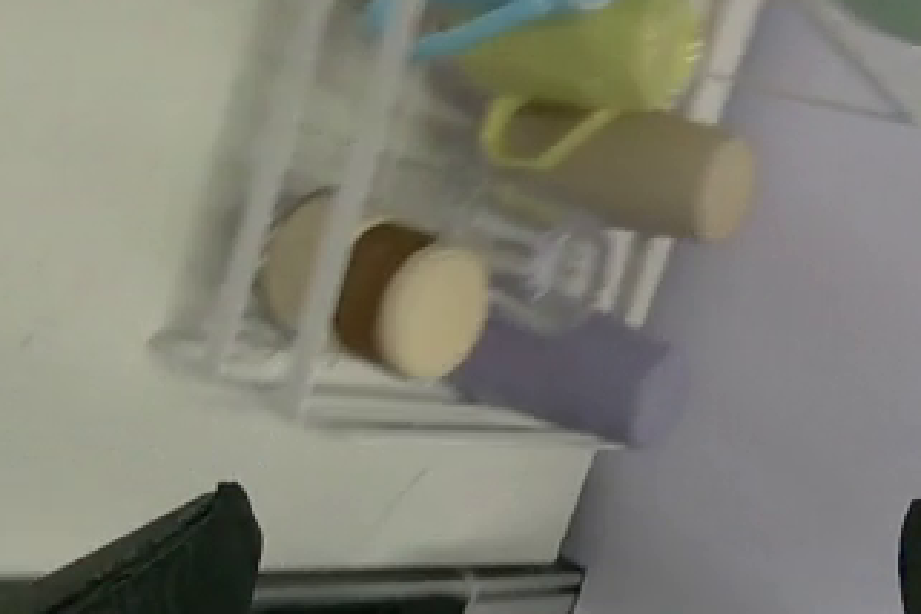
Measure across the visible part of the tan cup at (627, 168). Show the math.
Real size ≈ 15.0 cm
Edge pixels: (486, 150), (753, 185)
Size in the image = √((753 - 486)² + (185 - 150)²) = 269 px
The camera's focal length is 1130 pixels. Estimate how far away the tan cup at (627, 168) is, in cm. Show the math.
Distance from the camera = focal length × real size / size in the image = 1130 × 15.0 / 269 = 63.0 cm
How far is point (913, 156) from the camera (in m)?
0.929
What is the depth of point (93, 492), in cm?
54.1
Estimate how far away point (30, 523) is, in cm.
51.7
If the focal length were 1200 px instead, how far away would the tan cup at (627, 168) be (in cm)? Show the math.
Distance from the camera = focal length × real size / size in the image = 1200 × 15.0 / 269 = 66.9 cm
